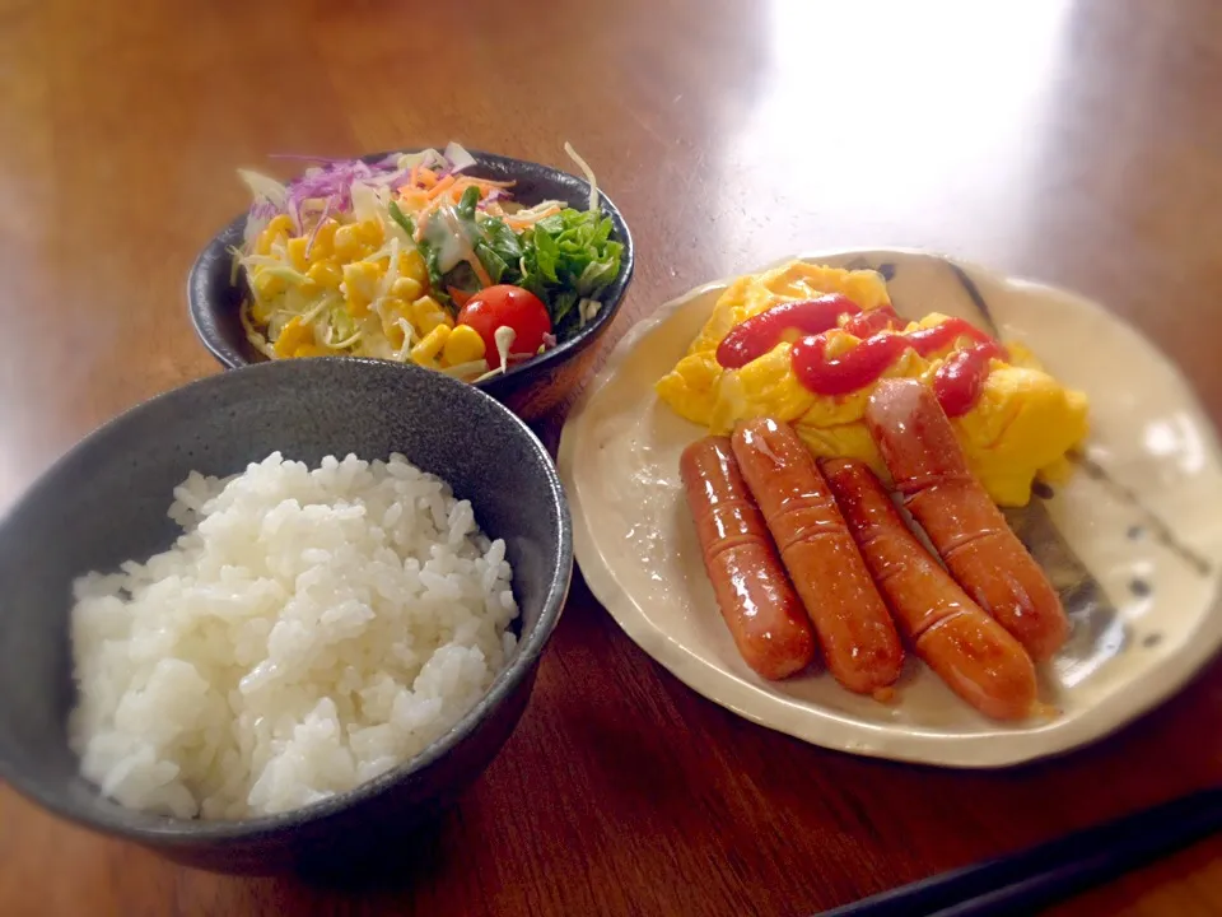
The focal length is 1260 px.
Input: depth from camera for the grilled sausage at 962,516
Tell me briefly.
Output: Roughly 35.8 centimeters from the viewpoint.
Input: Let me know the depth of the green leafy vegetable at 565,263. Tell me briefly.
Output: 40.3 centimeters.
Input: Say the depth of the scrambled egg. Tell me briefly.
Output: That's 39.6 centimeters.
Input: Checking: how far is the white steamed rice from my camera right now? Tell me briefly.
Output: Looks like 28.6 centimeters.
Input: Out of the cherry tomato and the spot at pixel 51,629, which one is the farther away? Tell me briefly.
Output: The cherry tomato, by depth.
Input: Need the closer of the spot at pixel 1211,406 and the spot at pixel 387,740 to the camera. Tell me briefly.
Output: Pretty sure it's the spot at pixel 387,740.
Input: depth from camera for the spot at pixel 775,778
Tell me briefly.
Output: 31.6 centimeters from the camera.
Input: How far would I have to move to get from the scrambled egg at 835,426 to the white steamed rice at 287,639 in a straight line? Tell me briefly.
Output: Just about 18.9 centimeters.
